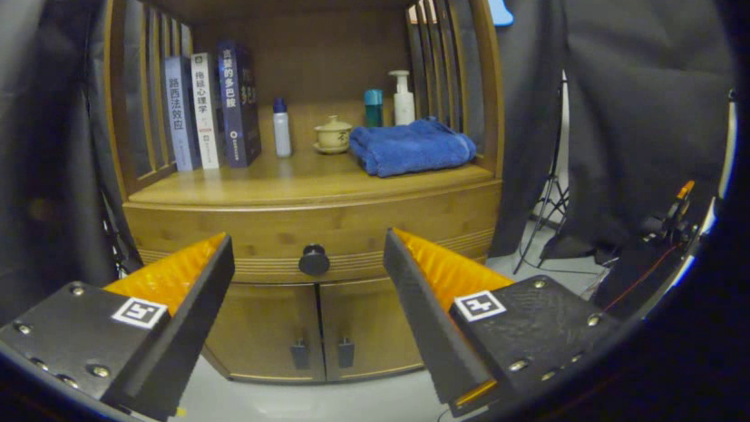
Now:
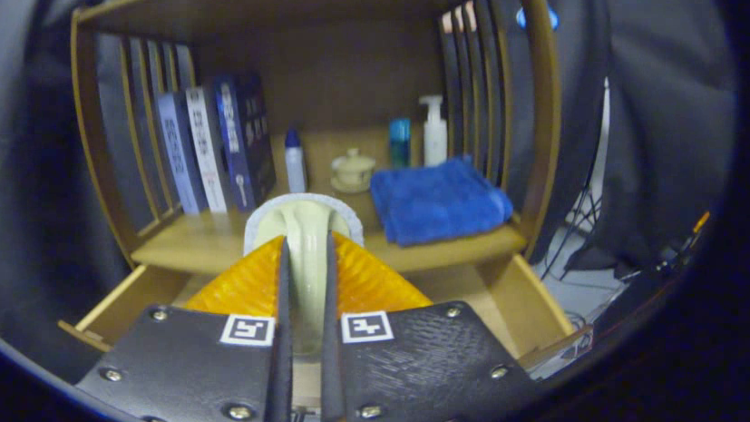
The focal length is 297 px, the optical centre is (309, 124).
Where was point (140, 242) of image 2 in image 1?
[138, 187]
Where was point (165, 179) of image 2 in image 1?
[164, 134]
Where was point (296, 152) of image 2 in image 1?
[283, 116]
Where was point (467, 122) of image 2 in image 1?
[430, 95]
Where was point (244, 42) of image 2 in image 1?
[239, 25]
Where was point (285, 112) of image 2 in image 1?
[271, 86]
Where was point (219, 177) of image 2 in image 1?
[214, 133]
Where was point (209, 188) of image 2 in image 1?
[204, 143]
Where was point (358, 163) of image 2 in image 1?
[338, 125]
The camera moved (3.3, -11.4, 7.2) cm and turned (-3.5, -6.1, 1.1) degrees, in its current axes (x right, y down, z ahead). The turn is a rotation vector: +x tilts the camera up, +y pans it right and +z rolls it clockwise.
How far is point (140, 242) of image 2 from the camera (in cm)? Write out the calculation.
In image 1: (138, 187)
Lens distortion: too large to triangulate
Depth by eye ≈ 35.6 cm
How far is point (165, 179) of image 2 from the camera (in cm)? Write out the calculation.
In image 1: (164, 134)
Lens distortion: too large to triangulate
Depth by eye ≈ 45.8 cm
